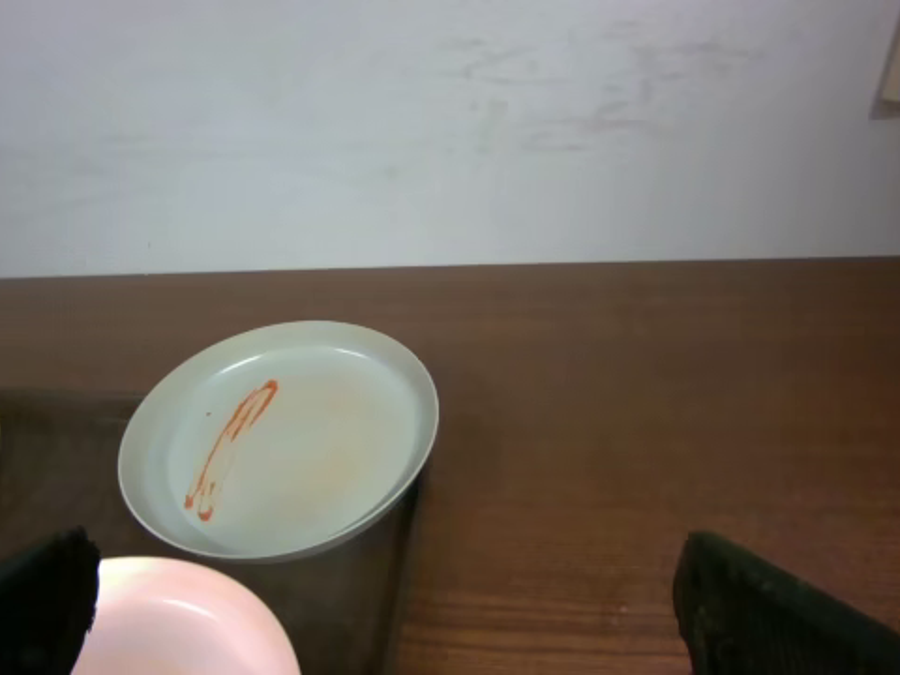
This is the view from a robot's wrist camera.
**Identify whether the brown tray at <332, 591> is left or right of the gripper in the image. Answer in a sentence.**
The lateral correction needed for the brown tray at <332, 591> is to the left.

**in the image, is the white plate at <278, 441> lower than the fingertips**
No.

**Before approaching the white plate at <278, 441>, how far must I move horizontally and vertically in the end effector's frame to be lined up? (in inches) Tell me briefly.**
Move the gripper 2.7 in left and 5.9 in down.

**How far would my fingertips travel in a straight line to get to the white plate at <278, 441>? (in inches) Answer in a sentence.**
The Euclidean distance from the gripper fingertips to the white plate at <278, 441> is 11.7 in.

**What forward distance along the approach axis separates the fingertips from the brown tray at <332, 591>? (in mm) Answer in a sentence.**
Counting only the direction the gripper points, the brown tray at <332, 591> is ahead of the jaw tips by 140 mm.

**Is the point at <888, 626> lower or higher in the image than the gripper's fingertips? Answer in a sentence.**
In the image, the point at <888, 626> appears lower than the gripper's fingertips.

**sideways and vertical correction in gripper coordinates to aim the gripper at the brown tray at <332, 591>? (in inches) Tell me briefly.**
Go 1.0 in left and 6.3 in down.

